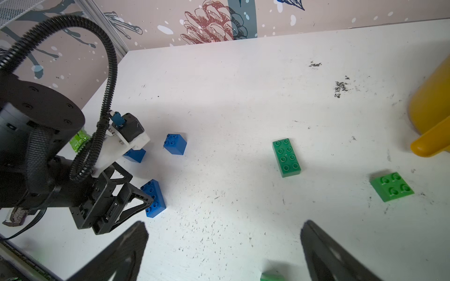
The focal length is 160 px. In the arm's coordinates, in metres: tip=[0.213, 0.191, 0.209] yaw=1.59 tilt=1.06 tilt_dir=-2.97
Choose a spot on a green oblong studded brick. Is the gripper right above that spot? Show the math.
Green oblong studded brick: pixel (286, 158)
Spot straight below the gripper: (258, 242)
Offset right in the picture ≈ 0.067 m
Offset up in the picture ≈ 0.122 m
Picture right, in the arm's axes = (cos(yaw), sin(yaw)) = (cos(1.59), sin(1.59)) = (-0.019, 1.000)
Picture up, in the arm's axes = (-sin(yaw), cos(yaw)) = (-1.000, -0.019)
Move = offset right × picture right + offset up × picture up = 0.067 × (-0.019, 1.000) + 0.122 × (-1.000, -0.019) = (-0.123, 0.065) m
Goal = tip + move = (0.213, 0.191) + (-0.123, 0.065) = (0.090, 0.256) m
Distance to move = √((-0.123)² + 0.065²) = 0.139 m
Lined up (within 0.02 m)? 0.139 ≥ 0.02, so no
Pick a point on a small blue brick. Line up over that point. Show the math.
Small blue brick: pixel (175, 143)
Spot straight below the gripper: (258, 242)
Offset right in the picture ≈ -0.156 m
Offset up in the picture ≈ 0.172 m
Picture right, in the arm's axes = (cos(yaw), sin(yaw)) = (cos(1.59), sin(1.59)) = (-0.019, 1.000)
Picture up, in the arm's axes = (-sin(yaw), cos(yaw)) = (-1.000, -0.019)
Move = offset right × picture right + offset up × picture up = -0.156 × (-0.019, 1.000) + 0.172 × (-1.000, -0.019) = (-0.169, -0.159) m
Goal = tip + move = (0.213, 0.191) + (-0.169, -0.159) = (0.044, 0.032) m
Distance to move = √((-0.169)² + (-0.159)²) = 0.232 m
Lined up before the move (within 0.02 m)? 0.232 ≥ 0.02, so no
